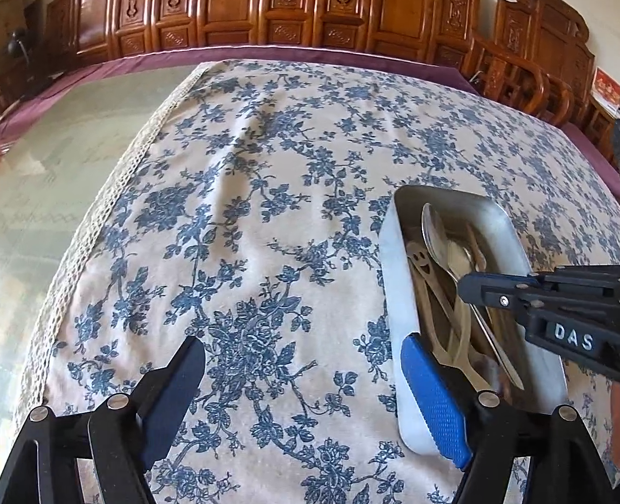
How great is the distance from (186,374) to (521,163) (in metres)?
0.56

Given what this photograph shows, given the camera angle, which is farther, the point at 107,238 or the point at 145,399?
the point at 107,238

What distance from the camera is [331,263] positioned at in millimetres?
261

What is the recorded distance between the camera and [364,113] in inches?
17.31

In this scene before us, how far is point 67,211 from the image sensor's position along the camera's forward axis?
272 mm

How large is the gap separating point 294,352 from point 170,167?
0.26 m

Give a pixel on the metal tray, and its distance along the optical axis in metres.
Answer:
(547, 368), 0.169 metres

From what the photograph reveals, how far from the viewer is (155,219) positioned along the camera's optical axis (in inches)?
10.82

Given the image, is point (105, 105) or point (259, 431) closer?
point (259, 431)

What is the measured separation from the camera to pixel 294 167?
337mm

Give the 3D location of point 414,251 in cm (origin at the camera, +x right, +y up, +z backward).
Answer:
(9.4, 0.1, -26.3)

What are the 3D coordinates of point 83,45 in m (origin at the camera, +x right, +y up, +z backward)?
(-1.114, 1.040, -0.925)

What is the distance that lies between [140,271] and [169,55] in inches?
45.40

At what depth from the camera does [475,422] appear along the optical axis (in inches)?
2.61

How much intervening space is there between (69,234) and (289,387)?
0.909ft

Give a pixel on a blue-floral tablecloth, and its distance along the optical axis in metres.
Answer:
[255, 229], 0.276 metres

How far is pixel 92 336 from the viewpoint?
19.6 cm

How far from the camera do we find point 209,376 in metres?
0.19
